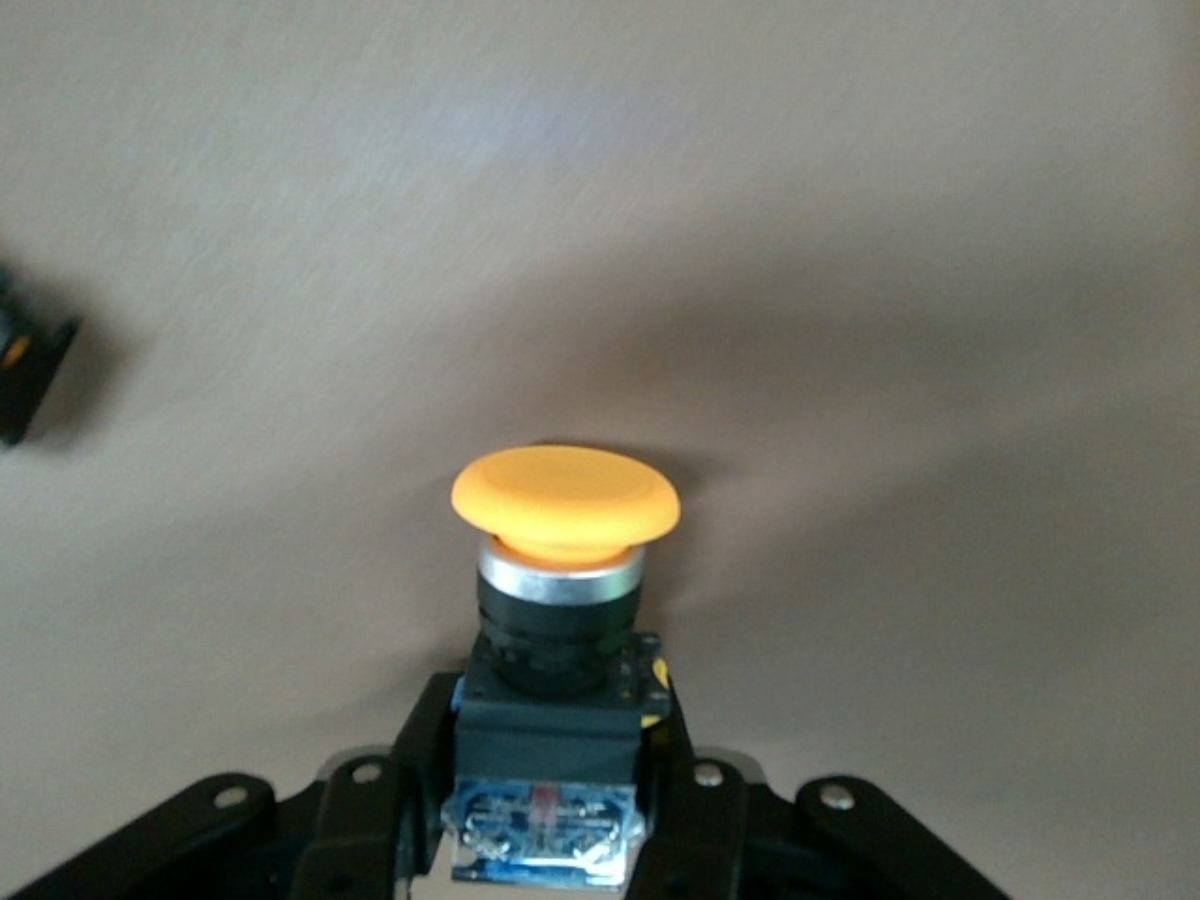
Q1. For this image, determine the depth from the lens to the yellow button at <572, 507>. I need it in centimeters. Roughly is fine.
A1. 12 centimeters.

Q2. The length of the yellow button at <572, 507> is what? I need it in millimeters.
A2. 39 millimeters.

